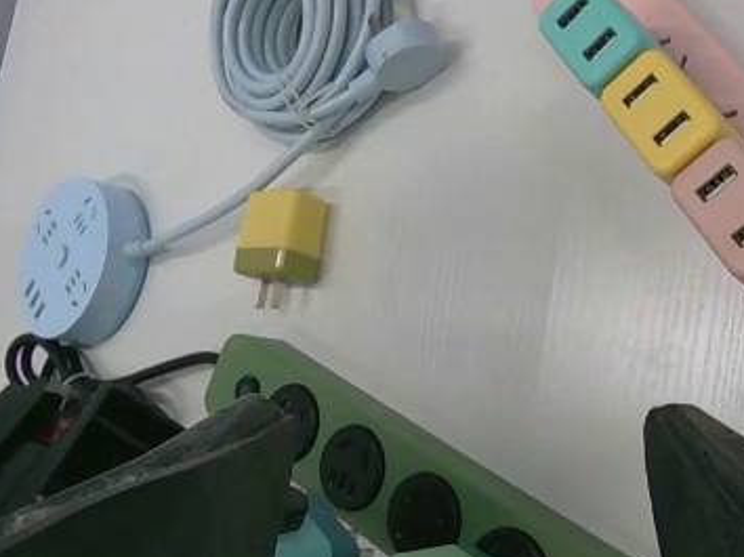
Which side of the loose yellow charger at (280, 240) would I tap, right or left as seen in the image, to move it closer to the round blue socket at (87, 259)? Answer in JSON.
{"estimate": "right"}
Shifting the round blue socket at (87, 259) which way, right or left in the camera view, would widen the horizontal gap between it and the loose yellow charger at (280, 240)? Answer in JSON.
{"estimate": "left"}
